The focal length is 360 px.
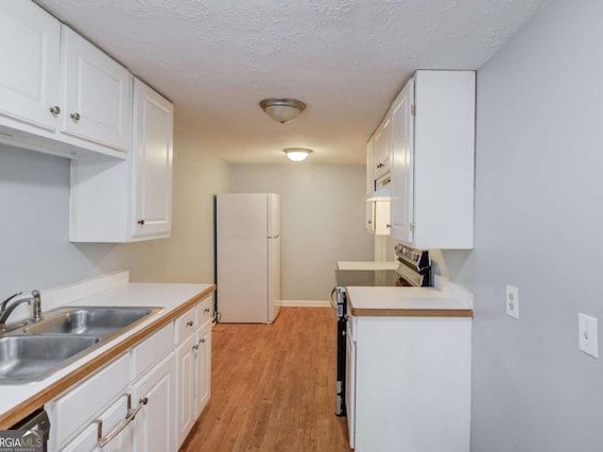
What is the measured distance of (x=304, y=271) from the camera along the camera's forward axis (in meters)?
5.44

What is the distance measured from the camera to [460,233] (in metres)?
1.83

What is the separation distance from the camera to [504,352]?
5.01 feet

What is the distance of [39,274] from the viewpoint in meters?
1.80

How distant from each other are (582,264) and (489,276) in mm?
614

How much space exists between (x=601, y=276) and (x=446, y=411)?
120cm

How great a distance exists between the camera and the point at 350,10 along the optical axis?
1.29 metres

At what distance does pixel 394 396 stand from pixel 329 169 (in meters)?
3.90

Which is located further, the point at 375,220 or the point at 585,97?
the point at 375,220

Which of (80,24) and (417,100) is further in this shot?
(417,100)

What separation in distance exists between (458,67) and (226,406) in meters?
2.64

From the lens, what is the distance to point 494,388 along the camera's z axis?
1.61 meters

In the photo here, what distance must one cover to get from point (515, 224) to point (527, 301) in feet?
1.03

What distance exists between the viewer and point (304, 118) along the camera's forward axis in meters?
2.72

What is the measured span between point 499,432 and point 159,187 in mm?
2232

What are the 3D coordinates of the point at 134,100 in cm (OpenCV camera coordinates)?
(-90, -68, 198)

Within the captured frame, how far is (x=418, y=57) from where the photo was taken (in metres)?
1.67

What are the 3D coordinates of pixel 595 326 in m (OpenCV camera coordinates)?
(0.86, 0.29, 1.01)

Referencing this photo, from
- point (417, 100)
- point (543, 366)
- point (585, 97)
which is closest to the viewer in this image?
point (585, 97)

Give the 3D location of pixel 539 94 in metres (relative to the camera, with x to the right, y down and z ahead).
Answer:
(0.88, -0.48, 1.28)

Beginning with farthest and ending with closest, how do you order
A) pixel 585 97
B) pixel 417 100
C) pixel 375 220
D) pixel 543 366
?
1. pixel 375 220
2. pixel 417 100
3. pixel 543 366
4. pixel 585 97

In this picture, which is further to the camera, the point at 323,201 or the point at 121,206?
the point at 323,201

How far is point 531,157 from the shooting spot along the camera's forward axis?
1331 millimetres
